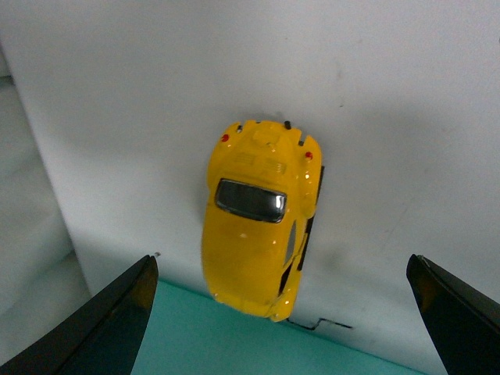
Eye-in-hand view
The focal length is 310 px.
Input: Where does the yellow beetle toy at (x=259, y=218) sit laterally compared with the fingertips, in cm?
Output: Left: 0.5 cm
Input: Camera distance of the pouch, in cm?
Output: I don't see the pouch anywhere in the frame.
